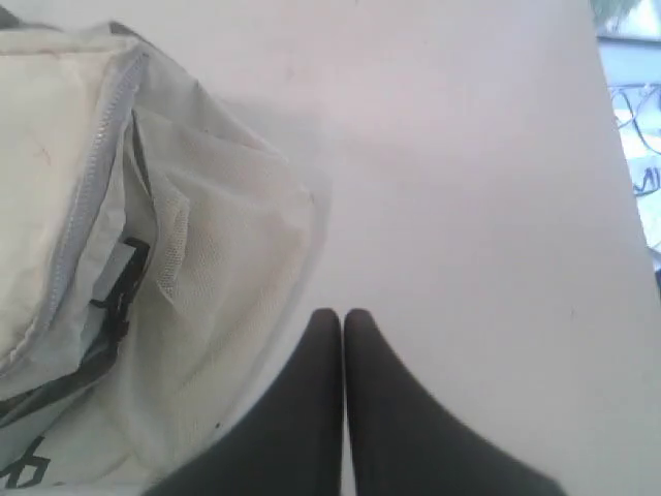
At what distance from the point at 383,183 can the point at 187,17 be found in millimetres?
294

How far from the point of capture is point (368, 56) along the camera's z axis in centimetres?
55.3

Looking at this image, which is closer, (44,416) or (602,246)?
(44,416)

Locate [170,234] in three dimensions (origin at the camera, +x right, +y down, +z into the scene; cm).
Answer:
(-10.7, 0.6, 34.4)

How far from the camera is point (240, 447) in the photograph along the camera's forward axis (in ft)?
0.222

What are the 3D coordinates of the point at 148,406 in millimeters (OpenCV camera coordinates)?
(-127, 127, 359)

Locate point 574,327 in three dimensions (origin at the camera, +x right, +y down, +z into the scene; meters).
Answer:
(0.200, 0.083, 0.419)

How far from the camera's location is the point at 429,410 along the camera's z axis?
3.00 inches

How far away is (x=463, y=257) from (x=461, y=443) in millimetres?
390

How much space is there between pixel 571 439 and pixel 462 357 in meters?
0.094

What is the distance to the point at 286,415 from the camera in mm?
76

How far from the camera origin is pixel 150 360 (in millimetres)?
367

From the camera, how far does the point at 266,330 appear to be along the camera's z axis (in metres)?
0.395

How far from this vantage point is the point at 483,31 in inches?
23.03

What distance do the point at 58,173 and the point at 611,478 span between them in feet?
1.374

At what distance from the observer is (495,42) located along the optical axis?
57.7 cm

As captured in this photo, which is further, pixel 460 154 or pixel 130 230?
pixel 460 154

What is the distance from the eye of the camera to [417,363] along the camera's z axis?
1.300ft

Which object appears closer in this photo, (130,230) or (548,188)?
(130,230)

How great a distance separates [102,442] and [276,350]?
5.12 inches

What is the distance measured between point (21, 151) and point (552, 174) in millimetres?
440
